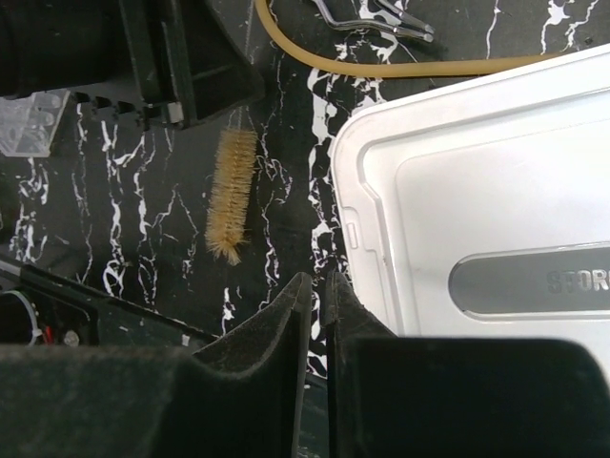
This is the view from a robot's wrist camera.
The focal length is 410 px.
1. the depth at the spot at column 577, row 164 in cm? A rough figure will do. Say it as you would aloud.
Nineteen centimetres.
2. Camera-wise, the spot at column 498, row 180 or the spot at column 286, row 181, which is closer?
The spot at column 498, row 180.
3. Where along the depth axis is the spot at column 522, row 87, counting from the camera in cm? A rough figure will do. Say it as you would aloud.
Nineteen centimetres.
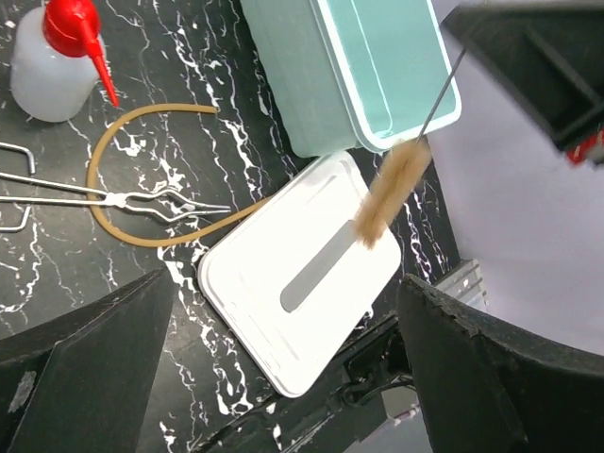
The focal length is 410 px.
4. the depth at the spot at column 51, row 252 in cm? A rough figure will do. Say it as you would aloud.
Thirty-six centimetres.
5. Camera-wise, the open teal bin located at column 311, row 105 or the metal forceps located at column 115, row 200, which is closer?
The metal forceps.
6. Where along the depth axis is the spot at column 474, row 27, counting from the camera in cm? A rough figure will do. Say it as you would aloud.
Twenty centimetres.
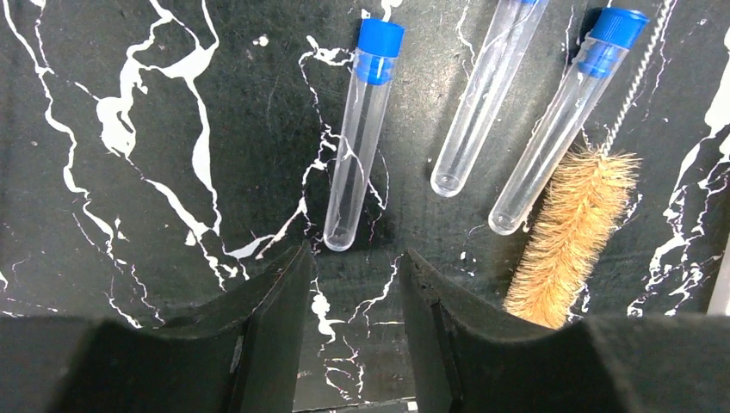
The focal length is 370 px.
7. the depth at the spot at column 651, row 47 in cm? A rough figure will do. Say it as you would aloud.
Twelve centimetres.
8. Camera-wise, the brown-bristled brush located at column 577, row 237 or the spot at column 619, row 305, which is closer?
The brown-bristled brush located at column 577, row 237.
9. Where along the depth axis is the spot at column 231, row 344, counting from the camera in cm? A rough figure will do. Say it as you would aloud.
Six centimetres.
